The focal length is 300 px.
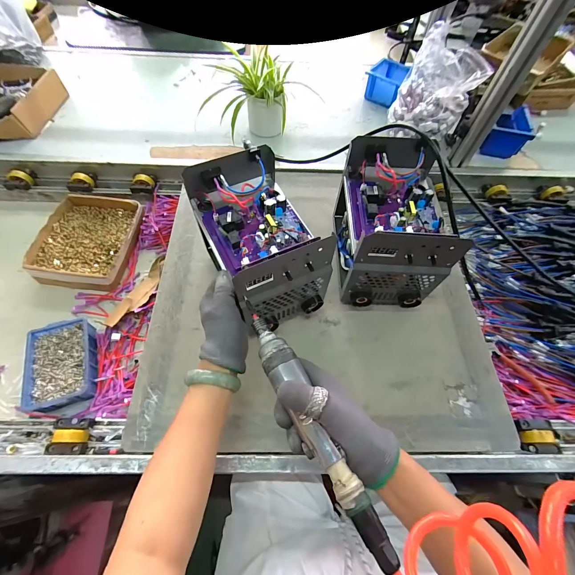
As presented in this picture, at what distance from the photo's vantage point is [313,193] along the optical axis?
2.283ft

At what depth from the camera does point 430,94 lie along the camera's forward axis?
25.71 inches

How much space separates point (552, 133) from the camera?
90.3 centimetres

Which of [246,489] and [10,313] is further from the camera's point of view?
[10,313]

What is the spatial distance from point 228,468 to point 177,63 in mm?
1092

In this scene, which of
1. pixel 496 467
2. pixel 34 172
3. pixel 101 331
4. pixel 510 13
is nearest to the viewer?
pixel 496 467

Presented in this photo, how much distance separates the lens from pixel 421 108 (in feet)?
2.124

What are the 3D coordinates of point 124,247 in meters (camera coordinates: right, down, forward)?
(-0.349, -0.085, 0.637)

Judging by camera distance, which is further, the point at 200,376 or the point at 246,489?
the point at 246,489

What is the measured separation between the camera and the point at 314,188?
70.1 centimetres

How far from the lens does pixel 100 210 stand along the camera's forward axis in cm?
70.7

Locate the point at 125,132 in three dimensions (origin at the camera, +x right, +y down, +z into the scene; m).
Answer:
(-0.431, -0.411, 0.790)

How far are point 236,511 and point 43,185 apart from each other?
2.796ft

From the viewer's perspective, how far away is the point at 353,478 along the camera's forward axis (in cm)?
28.7

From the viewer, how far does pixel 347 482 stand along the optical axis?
282 millimetres

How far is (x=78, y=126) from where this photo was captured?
0.787 metres

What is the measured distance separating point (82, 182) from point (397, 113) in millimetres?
770

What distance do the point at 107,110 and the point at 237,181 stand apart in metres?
0.636

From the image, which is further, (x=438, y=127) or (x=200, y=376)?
(x=438, y=127)

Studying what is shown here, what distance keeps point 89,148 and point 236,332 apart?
670mm

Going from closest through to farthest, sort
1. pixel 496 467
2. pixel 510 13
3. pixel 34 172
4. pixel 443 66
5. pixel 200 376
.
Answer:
pixel 200 376 < pixel 496 467 < pixel 443 66 < pixel 34 172 < pixel 510 13

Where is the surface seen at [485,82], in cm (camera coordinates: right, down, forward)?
(42.7, -44.3, 64.2)

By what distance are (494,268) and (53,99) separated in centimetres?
116.1
